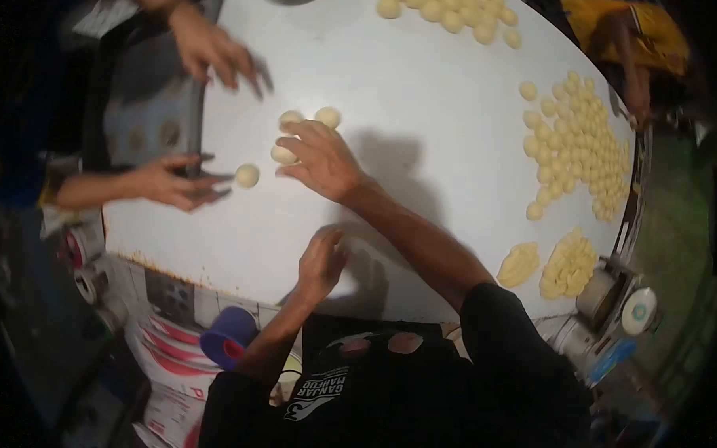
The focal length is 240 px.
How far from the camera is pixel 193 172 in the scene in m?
0.401

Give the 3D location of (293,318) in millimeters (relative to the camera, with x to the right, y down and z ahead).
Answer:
(-121, 176, 418)

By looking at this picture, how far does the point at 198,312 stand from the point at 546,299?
1989mm

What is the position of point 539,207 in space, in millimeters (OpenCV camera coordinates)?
(484, -42, 520)

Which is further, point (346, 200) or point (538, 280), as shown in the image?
point (538, 280)

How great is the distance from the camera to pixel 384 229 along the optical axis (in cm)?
36.0

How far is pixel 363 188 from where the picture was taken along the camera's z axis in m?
0.345

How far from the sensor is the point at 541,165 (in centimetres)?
49.3

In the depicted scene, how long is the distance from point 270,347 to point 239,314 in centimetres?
129.6

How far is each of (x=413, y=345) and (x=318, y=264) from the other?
21.1 cm

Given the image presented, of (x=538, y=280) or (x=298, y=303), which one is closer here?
(x=298, y=303)

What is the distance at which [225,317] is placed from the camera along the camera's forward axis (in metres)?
1.357

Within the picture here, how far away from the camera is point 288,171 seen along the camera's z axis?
37.2cm

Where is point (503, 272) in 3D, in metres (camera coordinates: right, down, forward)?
(0.401, 0.136, 0.577)

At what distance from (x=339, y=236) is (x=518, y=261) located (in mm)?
498

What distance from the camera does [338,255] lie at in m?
0.434

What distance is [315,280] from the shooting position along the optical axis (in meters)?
0.426

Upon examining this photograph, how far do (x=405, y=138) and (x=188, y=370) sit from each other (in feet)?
4.654

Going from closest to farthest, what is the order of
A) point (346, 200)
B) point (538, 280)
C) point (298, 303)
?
point (346, 200), point (298, 303), point (538, 280)

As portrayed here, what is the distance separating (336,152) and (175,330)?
1.780 metres

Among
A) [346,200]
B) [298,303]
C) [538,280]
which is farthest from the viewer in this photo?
[538,280]

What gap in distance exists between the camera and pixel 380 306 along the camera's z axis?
0.578 m
